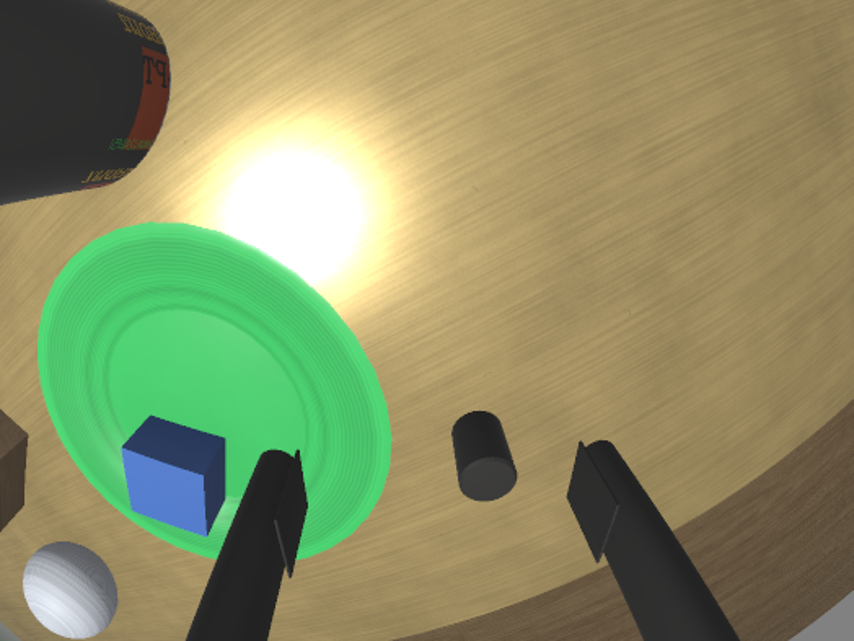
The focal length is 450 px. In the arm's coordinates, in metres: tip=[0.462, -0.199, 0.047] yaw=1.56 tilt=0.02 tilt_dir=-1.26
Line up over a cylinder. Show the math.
Cylinder: at (483, 457)
Spot straight below the gripper: (429, 359)
Gap right in the picture ≈ 0.017 m
Gap up in the picture ≈ -0.023 m
Picture right, in the arm's axes = (cos(yaw), sin(yaw)) = (cos(1.56), sin(1.56)) = (0.011, 1.000)
Picture up, in the arm's axes = (-sin(yaw), cos(yaw)) = (-1.000, 0.011)
Move = gap right × picture right + gap up × picture up = 0.017 × (0.011, 1.000) + (-0.023) × (-1.000, 0.011) = (0.023, 0.017) m
Goal = tip + move = (0.462, -0.199) + (0.023, 0.017) = (0.485, -0.182) m
Distance to move = √(0.023² + 0.017²) = 0.029 m
Lined up already (within 0.02 m)? 0.029 ≥ 0.02, so no
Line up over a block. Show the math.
Block: at (175, 473)
Spot straight below the gripper: (429, 359)
Gap right in the picture ≈ -0.101 m
Gap up in the picture ≈ -0.038 m
Picture right, in the arm's axes = (cos(yaw), sin(yaw)) = (cos(1.56), sin(1.56)) = (0.011, 1.000)
Picture up, in the arm's axes = (-sin(yaw), cos(yaw)) = (-1.000, 0.011)
Move = gap right × picture right + gap up × picture up = -0.101 × (0.011, 1.000) + (-0.038) × (-1.000, 0.011) = (0.037, -0.101) m
Goal = tip + move = (0.462, -0.199) + (0.037, -0.101) = (0.499, -0.300) m
Distance to move = √(0.037² + (-0.101)²) = 0.108 m
Lined up already (within 0.02 m)? 0.108 ≥ 0.02, so no
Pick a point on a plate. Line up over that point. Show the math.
Plate: at (212, 372)
Spot straight below the gripper: (429, 359)
Gap right in the picture ≈ -0.088 m
Gap up in the picture ≈ -0.006 m
Picture right, in the arm's axes = (cos(yaw), sin(yaw)) = (cos(1.56), sin(1.56)) = (0.011, 1.000)
Picture up, in the arm's axes = (-sin(yaw), cos(yaw)) = (-1.000, 0.011)
Move = gap right × picture right + gap up × picture up = -0.088 × (0.011, 1.000) + (-0.006) × (-1.000, 0.011) = (0.005, -0.088) m
Goal = tip + move = (0.462, -0.199) + (0.005, -0.088) = (0.467, -0.287) m
Distance to move = √(0.005² + (-0.088)²) = 0.088 m
Lined up already (within 0.02 m)? 0.088 ≥ 0.02, so no
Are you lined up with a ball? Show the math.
Ball: at (70, 589)
Spot straight below the gripper: (429, 359)
Gap right in the picture ≈ -0.205 m
Gap up in the picture ≈ -0.138 m
Picture right, in the arm's axes = (cos(yaw), sin(yaw)) = (cos(1.56), sin(1.56)) = (0.011, 1.000)
Picture up, in the arm's axes = (-sin(yaw), cos(yaw)) = (-1.000, 0.011)
Move = gap right × picture right + gap up × picture up = -0.205 × (0.011, 1.000) + (-0.138) × (-1.000, 0.011) = (0.136, -0.207) m
Goal = tip + move = (0.462, -0.199) + (0.136, -0.207) = (0.598, -0.406) m
Distance to move = √(0.136² + (-0.207)²) = 0.248 m
Lined up (within 0.02 m)? 0.248 ≥ 0.02, so no
